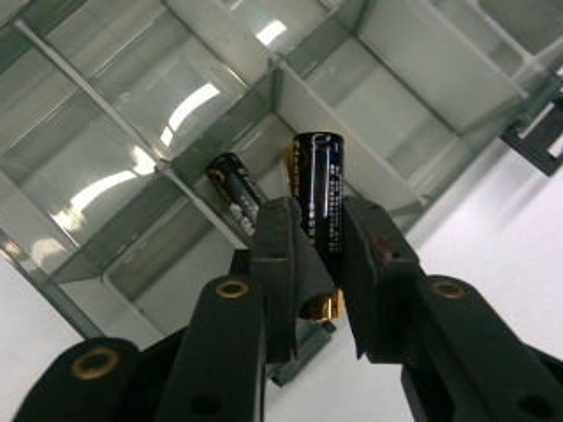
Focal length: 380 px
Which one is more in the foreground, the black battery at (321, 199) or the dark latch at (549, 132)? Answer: The black battery.
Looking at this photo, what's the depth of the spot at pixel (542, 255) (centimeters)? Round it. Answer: About 16 centimeters.
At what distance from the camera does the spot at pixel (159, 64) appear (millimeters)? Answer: About 156 millimeters.
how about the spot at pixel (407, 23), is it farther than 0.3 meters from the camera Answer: No.
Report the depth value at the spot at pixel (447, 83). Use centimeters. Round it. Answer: About 14 centimeters.
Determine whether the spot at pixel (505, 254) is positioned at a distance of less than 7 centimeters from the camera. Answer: No.
